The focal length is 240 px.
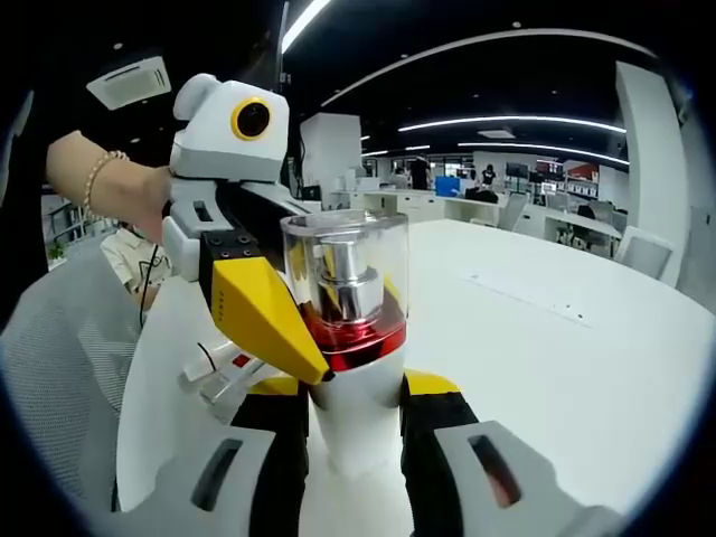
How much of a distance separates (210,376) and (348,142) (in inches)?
211.89

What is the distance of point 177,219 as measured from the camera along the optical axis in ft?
0.277

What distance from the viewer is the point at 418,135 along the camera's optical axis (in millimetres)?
5216

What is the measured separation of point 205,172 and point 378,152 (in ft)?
20.623

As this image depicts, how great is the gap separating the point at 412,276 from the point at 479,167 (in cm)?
617.3

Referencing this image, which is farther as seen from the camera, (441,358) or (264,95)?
(441,358)

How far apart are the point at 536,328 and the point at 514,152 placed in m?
6.475

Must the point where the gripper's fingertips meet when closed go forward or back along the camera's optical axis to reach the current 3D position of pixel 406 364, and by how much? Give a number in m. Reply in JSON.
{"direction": "forward", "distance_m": 0.105}

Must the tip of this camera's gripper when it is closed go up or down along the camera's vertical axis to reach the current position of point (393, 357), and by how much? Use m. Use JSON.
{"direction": "up", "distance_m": 0.023}

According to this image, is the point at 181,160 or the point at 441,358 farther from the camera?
the point at 441,358

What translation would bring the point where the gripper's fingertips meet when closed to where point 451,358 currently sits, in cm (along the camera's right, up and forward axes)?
(9.4, -4.2, 10.4)

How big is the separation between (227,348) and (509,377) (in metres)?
0.305

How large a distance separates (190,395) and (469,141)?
6636 millimetres

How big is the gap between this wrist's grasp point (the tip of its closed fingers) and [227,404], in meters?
0.129

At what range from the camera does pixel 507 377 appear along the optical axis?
18.9 cm

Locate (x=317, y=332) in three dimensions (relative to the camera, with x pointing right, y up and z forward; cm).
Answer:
(-1.3, -2.1, 7.7)

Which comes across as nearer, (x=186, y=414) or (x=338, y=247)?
(x=338, y=247)

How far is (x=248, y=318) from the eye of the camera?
6.9 centimetres

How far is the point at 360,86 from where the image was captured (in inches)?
132.44

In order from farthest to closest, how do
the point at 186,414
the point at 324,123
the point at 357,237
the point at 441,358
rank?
the point at 324,123 → the point at 441,358 → the point at 186,414 → the point at 357,237

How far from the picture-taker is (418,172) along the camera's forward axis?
4225mm

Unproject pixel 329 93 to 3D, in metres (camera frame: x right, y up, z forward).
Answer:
(-0.487, 3.336, 3.552)

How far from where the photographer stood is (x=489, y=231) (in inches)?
32.91

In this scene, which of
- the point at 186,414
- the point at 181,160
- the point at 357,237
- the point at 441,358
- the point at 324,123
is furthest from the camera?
the point at 324,123

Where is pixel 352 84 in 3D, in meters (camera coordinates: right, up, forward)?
(-0.039, 3.179, 3.147)

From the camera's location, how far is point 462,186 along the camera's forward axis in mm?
2590

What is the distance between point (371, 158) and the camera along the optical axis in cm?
565.6
